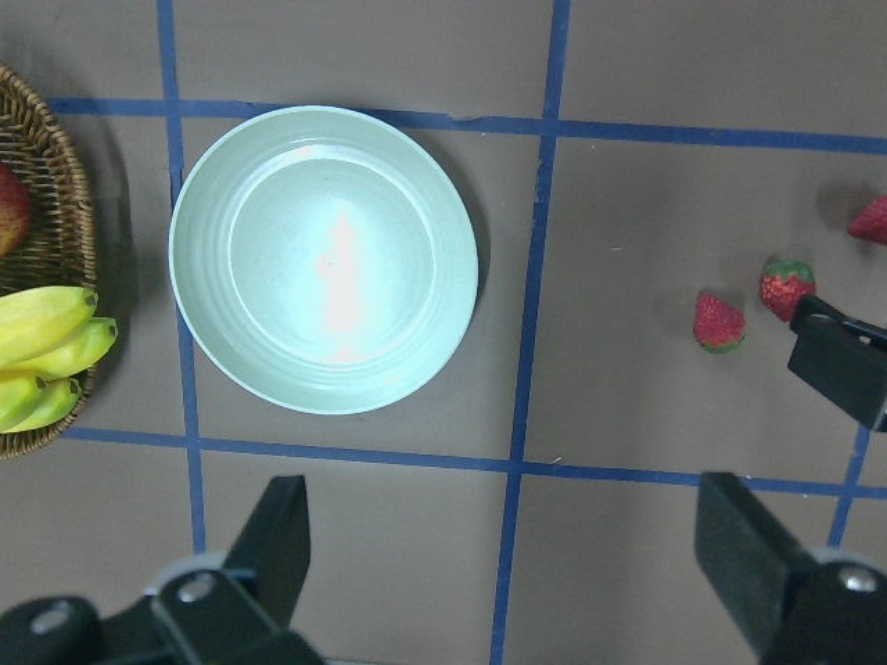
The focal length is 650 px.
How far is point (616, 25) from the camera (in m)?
0.383
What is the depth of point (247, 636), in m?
0.081
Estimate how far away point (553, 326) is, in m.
0.439
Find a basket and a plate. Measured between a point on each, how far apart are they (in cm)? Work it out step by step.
Basket: at (57, 252), depth ≈ 43.2 cm
Plate: at (325, 252), depth ≈ 42.5 cm
Difference in the image plane ≈ 18.0 cm
Depth difference = 43.2 - 42.5 = 0.7 cm
Straight-line distance = √(difference in the image plane² + depth difference²) = √(18.0² + 0.7²) = 18.0 cm
